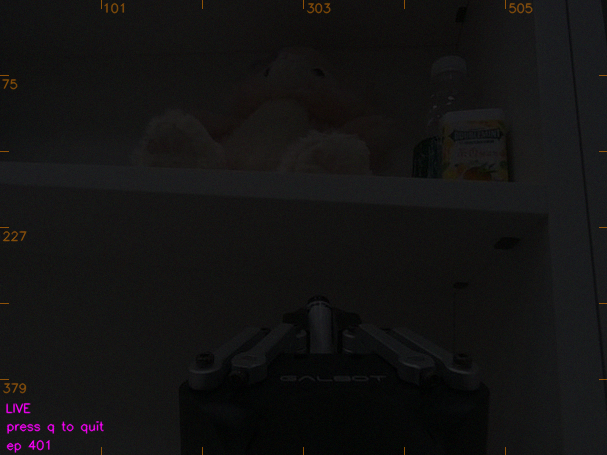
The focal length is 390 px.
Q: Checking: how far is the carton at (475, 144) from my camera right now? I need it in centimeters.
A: 26.7 centimetres
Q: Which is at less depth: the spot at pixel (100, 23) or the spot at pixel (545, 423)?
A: the spot at pixel (545, 423)
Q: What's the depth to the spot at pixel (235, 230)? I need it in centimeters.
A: 29.8 centimetres
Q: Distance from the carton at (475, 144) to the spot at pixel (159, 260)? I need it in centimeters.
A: 35.6 centimetres
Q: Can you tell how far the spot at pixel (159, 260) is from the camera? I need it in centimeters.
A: 45.2 centimetres
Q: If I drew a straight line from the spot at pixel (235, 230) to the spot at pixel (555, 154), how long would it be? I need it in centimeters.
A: 21.5 centimetres
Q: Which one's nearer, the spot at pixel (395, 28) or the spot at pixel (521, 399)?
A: the spot at pixel (521, 399)
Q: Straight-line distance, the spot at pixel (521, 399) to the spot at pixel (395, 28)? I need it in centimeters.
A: 47.1 centimetres
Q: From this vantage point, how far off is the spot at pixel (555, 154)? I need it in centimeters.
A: 21.0 centimetres
